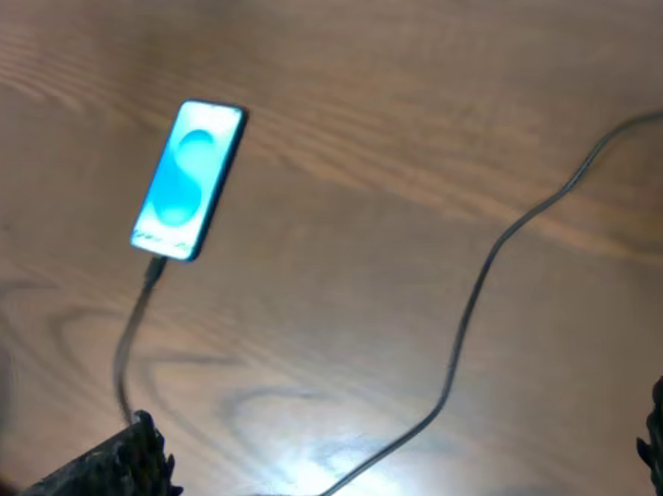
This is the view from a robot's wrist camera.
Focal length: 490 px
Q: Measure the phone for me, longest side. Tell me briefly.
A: The span of the phone along its longest direction is 160 mm.
